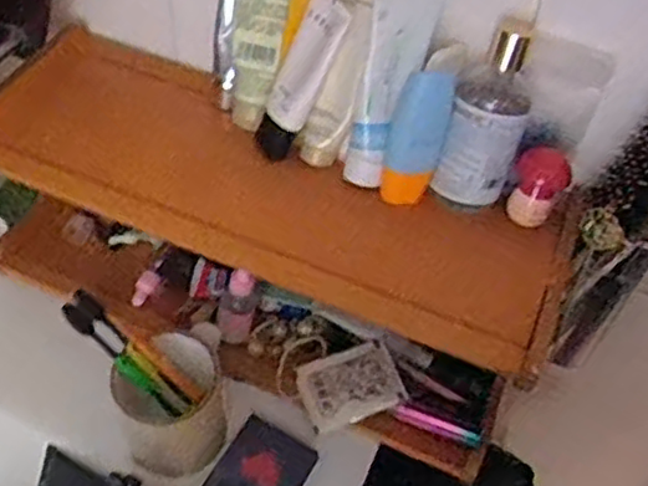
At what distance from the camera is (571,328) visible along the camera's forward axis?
620mm

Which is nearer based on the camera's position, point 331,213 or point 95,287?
point 331,213

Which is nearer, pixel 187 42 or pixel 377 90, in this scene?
pixel 377 90

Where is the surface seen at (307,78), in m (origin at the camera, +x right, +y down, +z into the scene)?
(-0.012, -0.125, 0.575)

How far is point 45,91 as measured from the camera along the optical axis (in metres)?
0.64

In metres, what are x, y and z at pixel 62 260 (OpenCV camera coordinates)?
(-0.253, 0.017, 0.714)

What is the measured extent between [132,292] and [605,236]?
16.05 inches

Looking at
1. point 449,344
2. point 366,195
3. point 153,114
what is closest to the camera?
point 449,344

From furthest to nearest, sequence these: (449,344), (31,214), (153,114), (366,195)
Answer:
(31,214) → (153,114) → (366,195) → (449,344)

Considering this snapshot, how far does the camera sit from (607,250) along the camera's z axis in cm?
55.2

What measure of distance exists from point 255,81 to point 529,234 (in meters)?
0.24

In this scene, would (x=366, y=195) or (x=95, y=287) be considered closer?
(x=366, y=195)

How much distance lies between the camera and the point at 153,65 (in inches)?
27.01

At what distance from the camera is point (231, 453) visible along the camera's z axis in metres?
0.59

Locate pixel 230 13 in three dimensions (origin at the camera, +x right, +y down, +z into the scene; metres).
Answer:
(-0.075, -0.185, 0.599)

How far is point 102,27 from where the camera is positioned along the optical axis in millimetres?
685

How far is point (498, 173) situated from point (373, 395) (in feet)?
0.70

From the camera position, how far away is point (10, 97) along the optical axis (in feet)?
2.03

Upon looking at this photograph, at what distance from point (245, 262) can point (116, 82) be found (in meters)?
0.23

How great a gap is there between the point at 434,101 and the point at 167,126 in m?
0.23

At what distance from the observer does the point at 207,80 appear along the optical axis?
67.4cm

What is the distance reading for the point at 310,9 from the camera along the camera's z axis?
56.2cm

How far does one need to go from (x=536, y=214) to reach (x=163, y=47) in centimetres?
36.0
